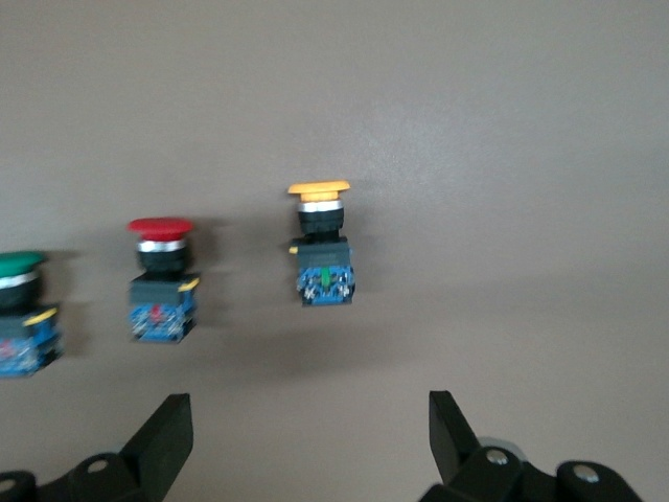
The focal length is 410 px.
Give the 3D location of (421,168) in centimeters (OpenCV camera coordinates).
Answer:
(5.9, -5.8, 28.0)

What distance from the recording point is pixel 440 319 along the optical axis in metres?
0.29

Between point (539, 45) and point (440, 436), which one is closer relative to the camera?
point (440, 436)

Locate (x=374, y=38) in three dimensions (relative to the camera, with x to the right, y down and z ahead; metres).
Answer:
(0.025, -0.143, 0.267)

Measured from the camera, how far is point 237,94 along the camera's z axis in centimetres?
27.0

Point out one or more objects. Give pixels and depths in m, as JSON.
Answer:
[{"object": "yellow button", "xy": [321, 246], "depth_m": 0.260}]

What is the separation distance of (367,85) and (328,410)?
23.4cm

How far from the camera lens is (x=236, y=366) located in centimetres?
29.6

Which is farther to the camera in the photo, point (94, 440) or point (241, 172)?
point (94, 440)

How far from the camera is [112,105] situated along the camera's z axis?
0.27m

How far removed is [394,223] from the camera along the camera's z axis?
0.935 feet

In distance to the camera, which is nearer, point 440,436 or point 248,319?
point 440,436

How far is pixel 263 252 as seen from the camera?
28.6cm

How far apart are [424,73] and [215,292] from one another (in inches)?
8.23

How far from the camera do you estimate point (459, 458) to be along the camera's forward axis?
11.3 cm

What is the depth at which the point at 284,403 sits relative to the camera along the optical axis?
301mm

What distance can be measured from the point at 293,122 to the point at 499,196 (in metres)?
0.15

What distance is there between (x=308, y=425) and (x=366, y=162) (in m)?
0.20
